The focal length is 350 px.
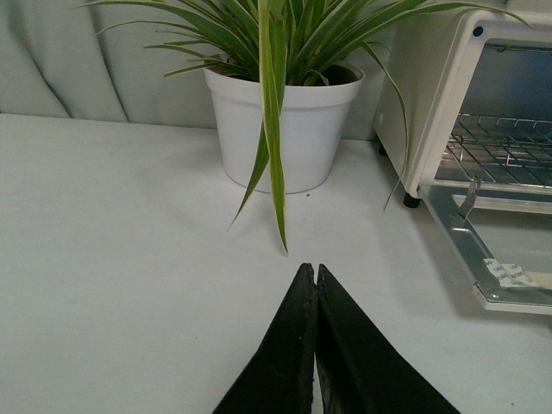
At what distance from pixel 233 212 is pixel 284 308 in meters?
0.308

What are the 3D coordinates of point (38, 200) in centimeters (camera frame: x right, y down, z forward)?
(-26.5, -1.3, 38.0)

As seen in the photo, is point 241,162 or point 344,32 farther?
point 241,162

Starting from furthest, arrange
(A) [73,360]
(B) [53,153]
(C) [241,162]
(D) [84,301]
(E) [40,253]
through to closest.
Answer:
(B) [53,153] > (C) [241,162] > (E) [40,253] > (D) [84,301] > (A) [73,360]

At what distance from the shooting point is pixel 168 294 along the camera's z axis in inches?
10.95

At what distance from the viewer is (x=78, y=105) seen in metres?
0.553

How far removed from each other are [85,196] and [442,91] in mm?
387

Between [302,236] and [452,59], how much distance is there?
207mm

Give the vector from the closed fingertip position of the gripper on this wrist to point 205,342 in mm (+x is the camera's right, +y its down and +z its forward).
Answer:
(-60, 74, 142)

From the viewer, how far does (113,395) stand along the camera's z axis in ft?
0.688

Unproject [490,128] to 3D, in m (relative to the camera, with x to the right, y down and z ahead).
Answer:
(0.295, -0.114, 0.470)

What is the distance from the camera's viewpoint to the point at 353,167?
0.490 m

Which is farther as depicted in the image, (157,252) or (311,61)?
(311,61)

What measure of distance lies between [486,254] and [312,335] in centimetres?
25.9

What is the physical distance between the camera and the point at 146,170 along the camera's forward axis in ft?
1.475

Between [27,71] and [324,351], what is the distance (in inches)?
25.03

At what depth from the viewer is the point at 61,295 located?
271 millimetres

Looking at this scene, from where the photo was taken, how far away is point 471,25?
0.272 meters

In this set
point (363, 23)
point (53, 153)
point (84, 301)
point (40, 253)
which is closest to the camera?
point (84, 301)

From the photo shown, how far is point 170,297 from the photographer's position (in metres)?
0.276

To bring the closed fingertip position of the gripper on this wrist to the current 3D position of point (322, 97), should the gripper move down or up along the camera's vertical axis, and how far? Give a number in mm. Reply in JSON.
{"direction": "up", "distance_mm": 128}

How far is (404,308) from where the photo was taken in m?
0.280

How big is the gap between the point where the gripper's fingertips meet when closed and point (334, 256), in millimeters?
233

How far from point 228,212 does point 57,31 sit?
1.223ft

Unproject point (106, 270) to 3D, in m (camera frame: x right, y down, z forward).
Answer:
(-0.146, 0.051, 0.296)

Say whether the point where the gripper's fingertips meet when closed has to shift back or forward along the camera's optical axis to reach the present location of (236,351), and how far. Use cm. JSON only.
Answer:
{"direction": "forward", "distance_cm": 13.7}

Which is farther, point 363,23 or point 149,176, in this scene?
point 149,176
